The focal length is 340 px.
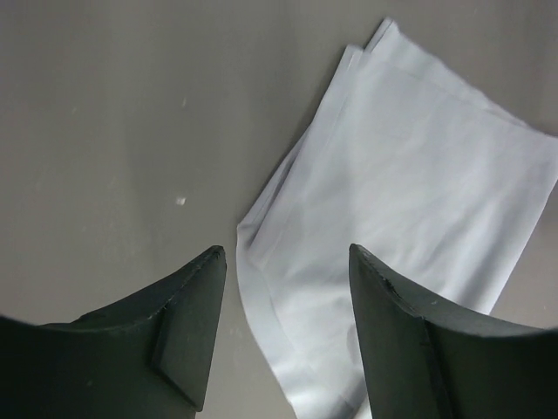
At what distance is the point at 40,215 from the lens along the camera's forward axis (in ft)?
0.55

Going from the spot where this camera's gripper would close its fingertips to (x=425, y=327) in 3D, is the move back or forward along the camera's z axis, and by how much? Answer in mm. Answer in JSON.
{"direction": "back", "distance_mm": 83}

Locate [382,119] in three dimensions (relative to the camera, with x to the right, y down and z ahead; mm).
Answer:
(53, -49, 183)

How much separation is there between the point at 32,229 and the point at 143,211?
0.178ft

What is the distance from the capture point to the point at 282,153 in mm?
179

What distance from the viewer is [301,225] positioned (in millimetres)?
187

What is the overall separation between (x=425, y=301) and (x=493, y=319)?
16mm

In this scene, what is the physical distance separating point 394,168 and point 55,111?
0.572 feet

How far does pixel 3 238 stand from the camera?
166 mm

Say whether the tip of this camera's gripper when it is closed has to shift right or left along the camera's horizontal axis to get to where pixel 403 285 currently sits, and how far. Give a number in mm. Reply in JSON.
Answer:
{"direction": "right", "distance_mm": 33}

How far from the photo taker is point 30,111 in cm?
15.9

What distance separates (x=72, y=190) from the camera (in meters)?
0.17

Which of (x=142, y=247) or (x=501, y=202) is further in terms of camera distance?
(x=501, y=202)

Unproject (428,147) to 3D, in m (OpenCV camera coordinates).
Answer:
(0.081, -0.035, 0.190)

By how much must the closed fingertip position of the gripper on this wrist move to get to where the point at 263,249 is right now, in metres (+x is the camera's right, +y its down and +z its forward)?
(-0.012, 0.002, 0.037)

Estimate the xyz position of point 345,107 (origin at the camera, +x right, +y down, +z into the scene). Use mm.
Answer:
(33, -54, 180)

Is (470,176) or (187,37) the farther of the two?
(470,176)

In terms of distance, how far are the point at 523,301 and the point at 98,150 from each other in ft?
0.87

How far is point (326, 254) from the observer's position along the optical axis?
192mm

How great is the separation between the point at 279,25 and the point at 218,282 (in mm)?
127

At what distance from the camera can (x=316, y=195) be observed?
7.30 inches

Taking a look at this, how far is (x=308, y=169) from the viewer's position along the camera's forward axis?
182 millimetres

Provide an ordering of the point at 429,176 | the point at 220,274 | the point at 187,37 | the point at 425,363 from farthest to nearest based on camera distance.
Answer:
the point at 429,176
the point at 187,37
the point at 220,274
the point at 425,363

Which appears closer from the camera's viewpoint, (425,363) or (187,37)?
(425,363)

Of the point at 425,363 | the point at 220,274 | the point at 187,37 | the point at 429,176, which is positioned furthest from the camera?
the point at 429,176

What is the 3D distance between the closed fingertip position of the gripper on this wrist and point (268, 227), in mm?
38
